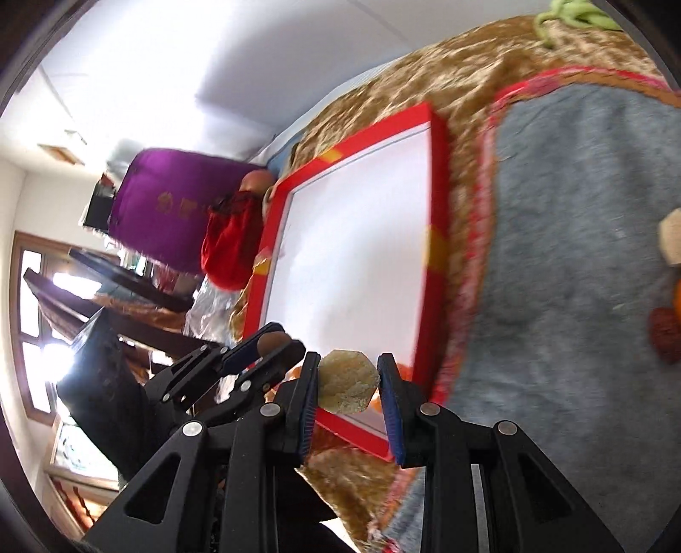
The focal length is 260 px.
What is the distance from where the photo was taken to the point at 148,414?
123 mm

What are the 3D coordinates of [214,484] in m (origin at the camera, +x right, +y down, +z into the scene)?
(-0.037, 0.054, 0.052)

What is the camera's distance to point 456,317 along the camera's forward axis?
14.6 cm

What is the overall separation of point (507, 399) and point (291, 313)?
0.240m

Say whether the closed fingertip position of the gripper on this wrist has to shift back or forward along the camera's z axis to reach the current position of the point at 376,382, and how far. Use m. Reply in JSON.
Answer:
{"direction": "back", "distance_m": 0.024}

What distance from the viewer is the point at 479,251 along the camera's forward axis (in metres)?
0.140

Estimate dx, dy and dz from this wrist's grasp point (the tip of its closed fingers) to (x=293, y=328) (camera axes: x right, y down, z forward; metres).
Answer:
(-0.061, 0.003, 0.158)

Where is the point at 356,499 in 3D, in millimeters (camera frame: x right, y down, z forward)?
(7, 162, 159)

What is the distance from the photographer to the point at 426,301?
0.476 ft

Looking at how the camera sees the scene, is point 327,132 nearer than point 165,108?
Yes

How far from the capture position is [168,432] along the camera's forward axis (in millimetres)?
125

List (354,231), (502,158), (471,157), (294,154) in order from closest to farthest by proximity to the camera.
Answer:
1. (502,158)
2. (471,157)
3. (354,231)
4. (294,154)

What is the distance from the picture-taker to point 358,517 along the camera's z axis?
0.484 feet

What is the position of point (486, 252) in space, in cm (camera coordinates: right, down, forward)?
(8.2, -2.4, 13.8)

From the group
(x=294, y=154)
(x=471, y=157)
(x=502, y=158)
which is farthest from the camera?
(x=294, y=154)

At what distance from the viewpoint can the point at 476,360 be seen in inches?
5.16

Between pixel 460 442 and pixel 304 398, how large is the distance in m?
0.053

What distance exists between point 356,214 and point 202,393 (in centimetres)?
20.9

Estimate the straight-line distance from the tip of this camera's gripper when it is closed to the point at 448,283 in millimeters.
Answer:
80

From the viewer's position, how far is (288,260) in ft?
1.079

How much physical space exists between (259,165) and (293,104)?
19.6 centimetres

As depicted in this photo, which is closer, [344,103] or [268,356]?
[268,356]

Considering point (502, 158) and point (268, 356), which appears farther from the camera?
point (268, 356)

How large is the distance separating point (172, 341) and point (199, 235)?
225mm

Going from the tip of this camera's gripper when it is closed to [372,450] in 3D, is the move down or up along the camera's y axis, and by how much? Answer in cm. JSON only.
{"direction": "down", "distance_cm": 6.7}

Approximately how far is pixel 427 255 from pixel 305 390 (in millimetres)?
102

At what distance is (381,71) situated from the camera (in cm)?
24.7
